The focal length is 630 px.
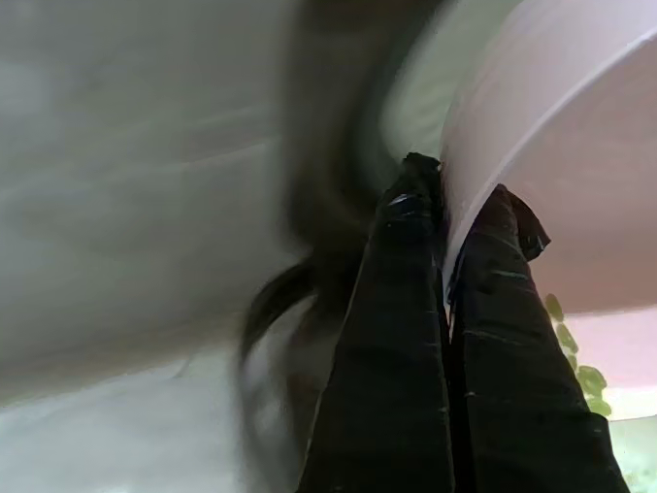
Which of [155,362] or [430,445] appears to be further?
[155,362]

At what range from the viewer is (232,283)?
1.390 ft

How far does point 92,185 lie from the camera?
13.66 inches

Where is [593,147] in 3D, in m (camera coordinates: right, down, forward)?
(0.069, -0.026, 0.158)

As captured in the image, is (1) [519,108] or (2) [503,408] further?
(1) [519,108]

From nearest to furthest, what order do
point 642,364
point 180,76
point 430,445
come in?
1. point 430,445
2. point 642,364
3. point 180,76

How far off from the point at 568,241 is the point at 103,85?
24.7 cm

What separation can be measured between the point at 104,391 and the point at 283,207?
16.1cm

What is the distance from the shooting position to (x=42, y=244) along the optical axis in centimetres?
35.1

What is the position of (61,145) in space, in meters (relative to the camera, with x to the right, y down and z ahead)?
(-0.134, -0.051, 0.328)

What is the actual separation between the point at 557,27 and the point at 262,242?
32.5 cm

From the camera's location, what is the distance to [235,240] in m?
0.410

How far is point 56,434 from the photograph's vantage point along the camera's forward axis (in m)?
0.389

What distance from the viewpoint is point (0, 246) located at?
0.341m

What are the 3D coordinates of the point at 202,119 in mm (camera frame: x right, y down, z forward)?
(-70, -71, 359)

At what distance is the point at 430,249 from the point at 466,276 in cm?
1.0

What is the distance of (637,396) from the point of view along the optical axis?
0.168 metres

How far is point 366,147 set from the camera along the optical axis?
1.376 feet

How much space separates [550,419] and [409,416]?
1.8 centimetres

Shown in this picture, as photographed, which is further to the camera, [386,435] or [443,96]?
[443,96]

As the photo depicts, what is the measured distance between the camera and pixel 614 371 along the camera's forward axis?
171 millimetres

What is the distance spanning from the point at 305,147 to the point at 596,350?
26.1 cm

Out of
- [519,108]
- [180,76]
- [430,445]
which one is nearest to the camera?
[430,445]
